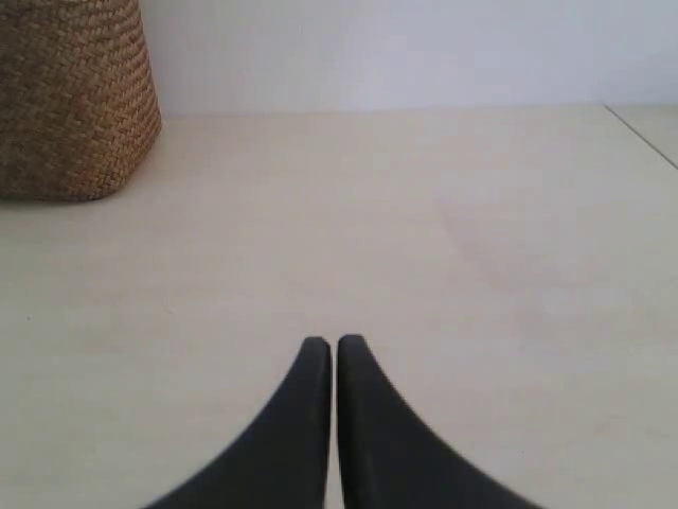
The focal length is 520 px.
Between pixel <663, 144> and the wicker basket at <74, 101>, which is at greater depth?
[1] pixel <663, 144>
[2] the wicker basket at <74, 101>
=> [1] pixel <663, 144>
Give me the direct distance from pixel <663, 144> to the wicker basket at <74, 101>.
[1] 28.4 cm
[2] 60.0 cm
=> [2] 60.0 cm
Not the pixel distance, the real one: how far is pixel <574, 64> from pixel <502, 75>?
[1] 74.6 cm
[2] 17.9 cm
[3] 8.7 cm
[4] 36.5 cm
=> [3] 8.7 cm
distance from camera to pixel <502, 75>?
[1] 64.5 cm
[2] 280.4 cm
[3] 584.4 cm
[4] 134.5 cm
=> [1] 64.5 cm
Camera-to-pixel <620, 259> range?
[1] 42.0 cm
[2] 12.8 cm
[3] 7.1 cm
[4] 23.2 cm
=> [1] 42.0 cm
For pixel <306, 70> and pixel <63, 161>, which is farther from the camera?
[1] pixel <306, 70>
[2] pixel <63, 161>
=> [1] pixel <306, 70>
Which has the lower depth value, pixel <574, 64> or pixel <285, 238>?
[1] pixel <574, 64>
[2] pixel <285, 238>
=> [2] pixel <285, 238>
